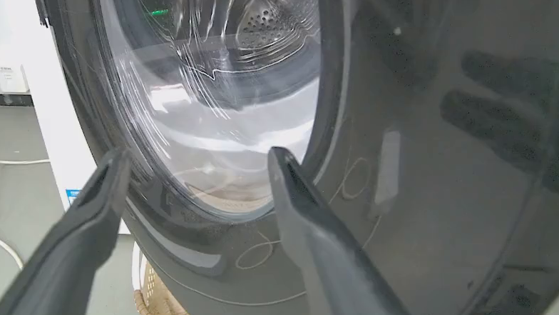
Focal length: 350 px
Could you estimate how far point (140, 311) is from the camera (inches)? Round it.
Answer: 16 inches
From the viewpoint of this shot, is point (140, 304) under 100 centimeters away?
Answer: yes
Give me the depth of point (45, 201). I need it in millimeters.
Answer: 710 millimeters
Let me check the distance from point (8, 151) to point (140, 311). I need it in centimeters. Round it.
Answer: 73 centimeters
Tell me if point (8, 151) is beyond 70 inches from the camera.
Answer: no
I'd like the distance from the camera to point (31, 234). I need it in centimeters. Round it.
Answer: 63 centimeters
